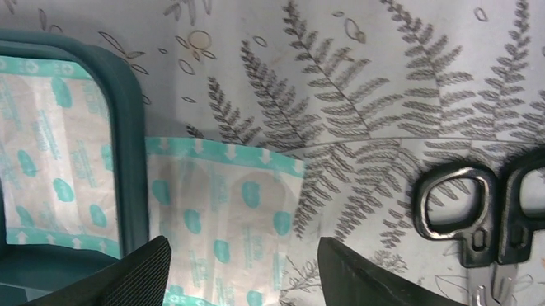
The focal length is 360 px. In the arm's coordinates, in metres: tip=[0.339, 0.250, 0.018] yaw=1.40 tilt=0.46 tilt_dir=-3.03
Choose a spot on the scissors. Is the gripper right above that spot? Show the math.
Scissors: at (493, 233)
Spot straight below the gripper: (247, 232)
Error right in the image ≈ 0.099 m
Error up in the image ≈ 0.008 m
Image right, in the arm's axes = (cos(yaw), sin(yaw)) = (cos(1.40), sin(1.40)) = (0.170, 0.985)
Image up, in the arm's axes = (-sin(yaw), cos(yaw)) = (-0.985, 0.170)
Move = error right × image right + error up × image up = 0.099 × (0.170, 0.985) + 0.008 × (-0.985, 0.170) = (0.009, 0.099) m
Goal = tip + move = (0.339, 0.250) + (0.009, 0.099) = (0.348, 0.349) m
Length of the move = √(0.009² + 0.099²) = 0.099 m
Lined up (within 0.02 m)? 0.099 ≥ 0.02, so no
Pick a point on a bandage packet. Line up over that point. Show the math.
Bandage packet: at (223, 194)
Spot straight below the gripper: (247, 232)
Error right in the image ≈ -0.009 m
Error up in the image ≈ 0.019 m
Image right, in the arm's axes = (cos(yaw), sin(yaw)) = (cos(1.40), sin(1.40)) = (0.170, 0.985)
Image up, in the arm's axes = (-sin(yaw), cos(yaw)) = (-0.985, 0.170)
Move = error right × image right + error up × image up = -0.009 × (0.170, 0.985) + 0.019 × (-0.985, 0.170) = (-0.020, -0.006) m
Goal = tip + move = (0.339, 0.250) + (-0.020, -0.006) = (0.319, 0.244) m
Length of the move = √((-0.020)² + (-0.006)²) = 0.021 m
Lined up to begin with (within 0.02 m)? 0.021 ≥ 0.02, so no
